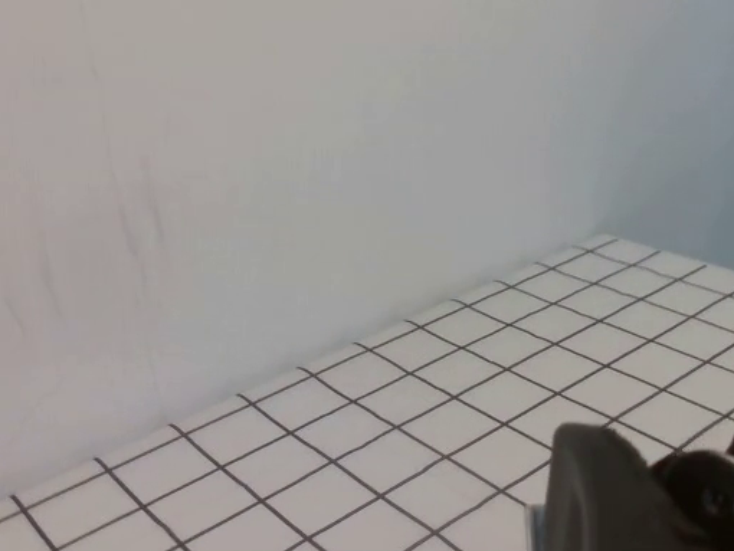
As far as I can tell, point (336, 72) is 53 cm from the camera.
A string stretched from point (242, 167) to point (528, 474) would measure 24 cm.
The camera is separated from point (577, 209) by 73 cm.
The scene depth at point (412, 183) is 60 cm.
Point (242, 167) sits 51 cm from the camera.
Point (528, 474) has a depth from the camera of 48 cm.
The distance from the camera to point (364, 486) is 47 cm.
The distance between the lens and point (91, 465) is 51 cm.
